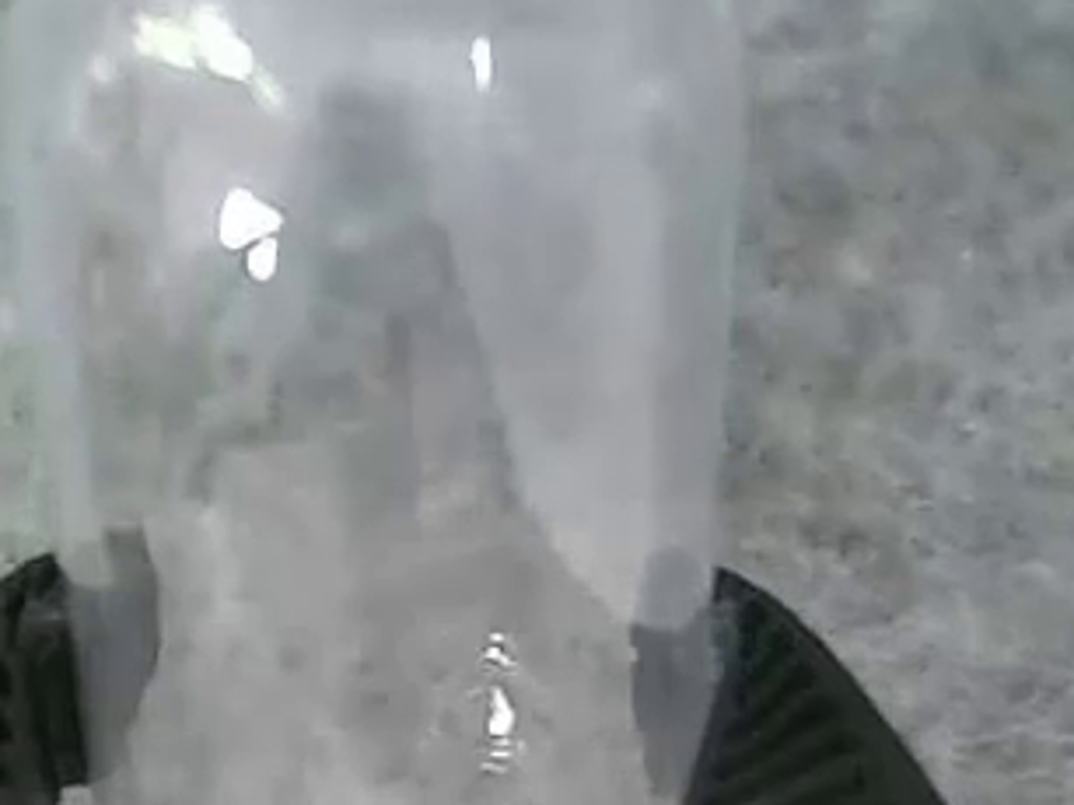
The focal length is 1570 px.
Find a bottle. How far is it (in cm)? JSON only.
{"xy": [376, 110], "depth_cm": 11.2}
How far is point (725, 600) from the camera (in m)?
0.126
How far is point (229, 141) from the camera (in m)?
0.114
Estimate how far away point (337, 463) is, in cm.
12.5
